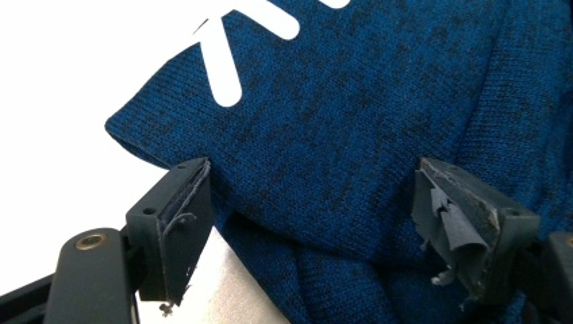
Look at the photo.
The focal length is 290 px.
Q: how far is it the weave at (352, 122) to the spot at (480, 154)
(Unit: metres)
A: 0.048 metres.
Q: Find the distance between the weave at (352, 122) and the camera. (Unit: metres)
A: 0.123 metres.
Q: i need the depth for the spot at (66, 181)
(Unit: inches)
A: 5.4 inches.
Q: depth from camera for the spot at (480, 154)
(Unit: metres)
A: 0.104 metres.
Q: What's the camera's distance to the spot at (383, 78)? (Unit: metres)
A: 0.129 metres.
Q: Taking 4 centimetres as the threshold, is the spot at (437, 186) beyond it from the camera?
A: Yes.
